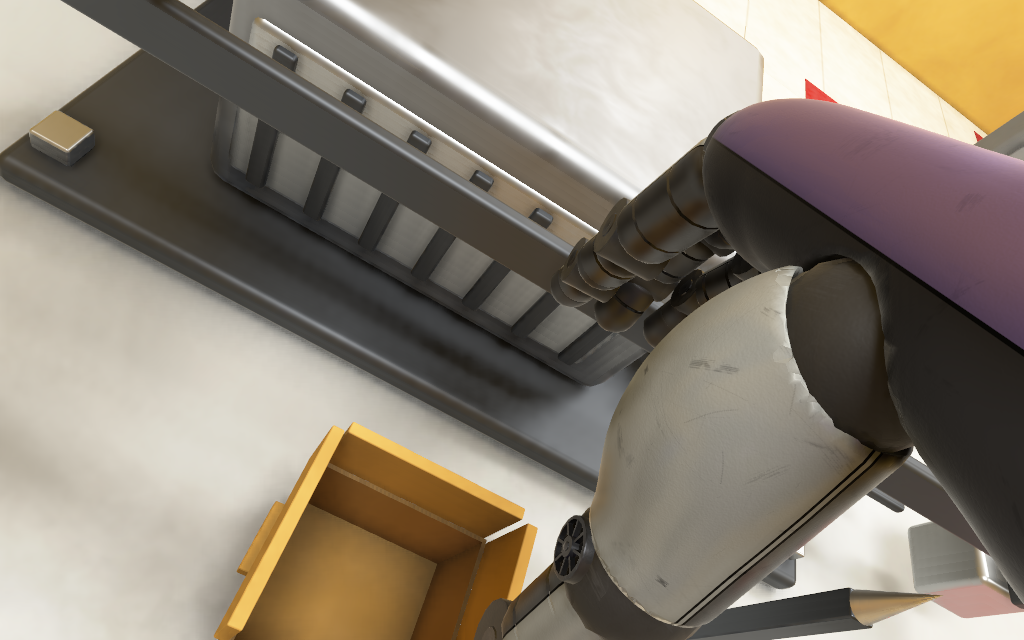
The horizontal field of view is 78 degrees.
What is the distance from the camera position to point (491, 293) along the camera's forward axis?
1.834 feet

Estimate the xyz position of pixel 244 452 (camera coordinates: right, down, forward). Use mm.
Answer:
(-208, 103, 496)

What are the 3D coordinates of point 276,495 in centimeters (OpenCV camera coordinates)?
(-18.2, 13.5, 49.2)

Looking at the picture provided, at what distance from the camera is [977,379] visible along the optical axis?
0.293 ft

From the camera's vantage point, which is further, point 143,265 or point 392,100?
point 143,265

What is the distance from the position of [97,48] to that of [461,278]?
1.374ft

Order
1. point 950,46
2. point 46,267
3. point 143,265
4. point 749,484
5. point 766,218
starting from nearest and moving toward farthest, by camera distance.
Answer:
point 749,484 < point 766,218 < point 46,267 < point 143,265 < point 950,46

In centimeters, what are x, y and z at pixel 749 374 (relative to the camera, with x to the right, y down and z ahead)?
(4.5, 1.0, 12.2)

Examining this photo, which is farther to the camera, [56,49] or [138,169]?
[56,49]

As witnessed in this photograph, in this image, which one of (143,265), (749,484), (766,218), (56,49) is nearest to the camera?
(749,484)

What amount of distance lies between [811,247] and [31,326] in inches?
21.07

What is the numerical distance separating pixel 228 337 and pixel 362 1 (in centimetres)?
28.8

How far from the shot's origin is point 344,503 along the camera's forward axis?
0.47m

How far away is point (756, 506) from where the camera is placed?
0.13 m

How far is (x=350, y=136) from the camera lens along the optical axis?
364mm

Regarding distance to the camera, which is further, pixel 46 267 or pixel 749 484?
pixel 46 267

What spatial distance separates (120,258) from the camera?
0.52m

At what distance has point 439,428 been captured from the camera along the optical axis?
22.99 inches

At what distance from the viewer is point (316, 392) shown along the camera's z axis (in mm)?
546

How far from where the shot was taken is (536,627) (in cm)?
17.7

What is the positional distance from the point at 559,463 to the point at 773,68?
142.95 inches

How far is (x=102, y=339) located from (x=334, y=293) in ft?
0.58

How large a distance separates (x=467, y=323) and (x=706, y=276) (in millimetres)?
329
